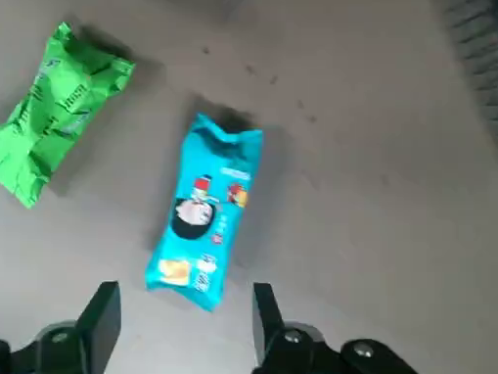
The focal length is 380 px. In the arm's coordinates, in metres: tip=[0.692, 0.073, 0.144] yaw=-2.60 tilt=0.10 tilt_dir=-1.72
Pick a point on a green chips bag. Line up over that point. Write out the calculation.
Green chips bag: pixel (47, 138)
Going straight down, the gripper lands at: (187, 239)
Gap right in the image: about -0.090 m
Gap up in the image: about 0.068 m
Image right, in the arm's axes = (cos(yaw), sin(yaw)) = (cos(-2.60), sin(-2.60)) = (-0.857, -0.516)
Image up, in the arm's axes = (-sin(yaw), cos(yaw)) = (0.516, -0.857)
Move = gap right * image right + gap up * image up = -0.090 * (-0.857, -0.516) + 0.068 * (0.516, -0.857) = (0.112, -0.012) m
Goal = tip + move = (0.692, 0.073) + (0.112, -0.012) = (0.804, 0.061) m
Length of the move = sqrt(0.112^2 + (-0.012)^2) = 0.113 m
Lined up already (within 0.02 m)? 0.113 >= 0.02, so no
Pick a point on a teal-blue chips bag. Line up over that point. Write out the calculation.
Teal-blue chips bag: pixel (203, 212)
Going straight down, the gripper lands at: (187, 239)
Gap right in the image: about 0.011 m
Gap up in the image: about 0.018 m
Image right, in the arm's axes = (cos(yaw), sin(yaw)) = (cos(-2.60), sin(-2.60)) = (-0.857, -0.516)
Image up, in the arm's axes = (-sin(yaw), cos(yaw)) = (0.516, -0.857)
Move = gap right * image right + gap up * image up = 0.011 * (-0.857, -0.516) + 0.018 * (0.516, -0.857) = (0.000, -0.021) m
Goal = tip + move = (0.692, 0.073) + (0.000, -0.021) = (0.692, 0.052) m
Length of the move = sqrt(0.000^2 + (-0.021)^2) = 0.021 m
Lined up already (within 0.02 m)? 0.021 >= 0.02, so no
